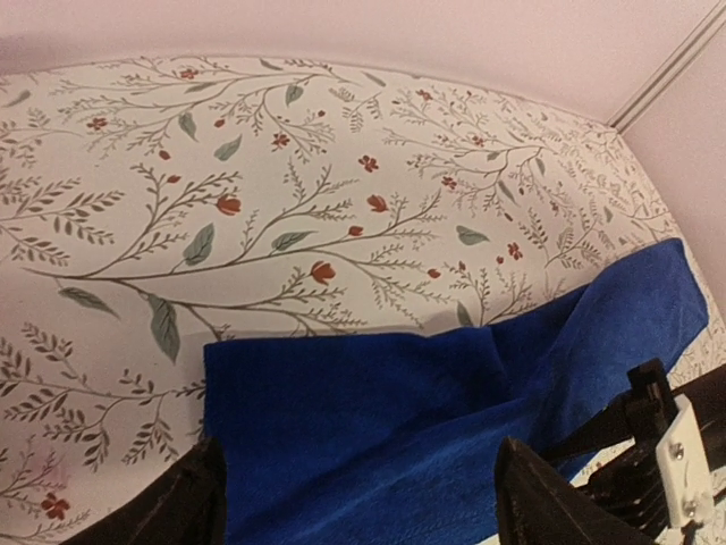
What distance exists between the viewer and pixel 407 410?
206mm

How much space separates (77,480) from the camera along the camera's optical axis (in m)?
0.132

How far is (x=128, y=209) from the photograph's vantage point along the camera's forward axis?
208mm

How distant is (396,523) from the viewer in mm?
172

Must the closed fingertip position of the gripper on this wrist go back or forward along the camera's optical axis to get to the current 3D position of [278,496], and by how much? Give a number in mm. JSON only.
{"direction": "forward", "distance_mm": 69}

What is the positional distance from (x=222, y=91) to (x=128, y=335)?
0.686 feet

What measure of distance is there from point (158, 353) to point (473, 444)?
17.9cm

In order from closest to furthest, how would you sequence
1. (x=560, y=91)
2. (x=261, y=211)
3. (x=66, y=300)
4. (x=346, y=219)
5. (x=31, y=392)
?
(x=31, y=392) → (x=66, y=300) → (x=261, y=211) → (x=346, y=219) → (x=560, y=91)

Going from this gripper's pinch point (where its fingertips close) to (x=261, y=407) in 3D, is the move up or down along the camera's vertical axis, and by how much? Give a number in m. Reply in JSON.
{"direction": "down", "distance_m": 0.019}

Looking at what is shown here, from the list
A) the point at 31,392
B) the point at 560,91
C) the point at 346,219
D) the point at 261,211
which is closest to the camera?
the point at 31,392

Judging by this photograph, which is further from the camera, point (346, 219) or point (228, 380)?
point (346, 219)

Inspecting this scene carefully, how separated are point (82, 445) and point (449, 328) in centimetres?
22.7

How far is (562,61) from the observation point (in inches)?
18.09

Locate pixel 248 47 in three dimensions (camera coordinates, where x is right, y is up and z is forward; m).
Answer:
(-0.109, 0.216, 0.329)

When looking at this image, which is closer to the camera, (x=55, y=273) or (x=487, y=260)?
(x=55, y=273)

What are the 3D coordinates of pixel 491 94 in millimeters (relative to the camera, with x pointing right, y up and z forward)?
(171, 222, 447)

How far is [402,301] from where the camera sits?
0.807ft

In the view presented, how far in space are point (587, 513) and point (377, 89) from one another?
1.232 feet

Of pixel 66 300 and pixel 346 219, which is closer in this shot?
pixel 66 300

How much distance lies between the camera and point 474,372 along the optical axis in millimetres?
231

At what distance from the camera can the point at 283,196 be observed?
0.829 feet

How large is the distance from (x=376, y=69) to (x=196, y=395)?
1.159 ft

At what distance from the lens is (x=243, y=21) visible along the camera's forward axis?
30.1 cm

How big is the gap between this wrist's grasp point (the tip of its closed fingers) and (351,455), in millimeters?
101

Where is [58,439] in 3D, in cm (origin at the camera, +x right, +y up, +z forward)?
(-14.8, -8.5, 13.7)

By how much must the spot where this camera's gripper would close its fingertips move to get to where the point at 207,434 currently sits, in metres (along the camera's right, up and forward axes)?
(-0.074, -0.030, 0.073)

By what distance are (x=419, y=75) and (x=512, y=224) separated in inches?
8.12
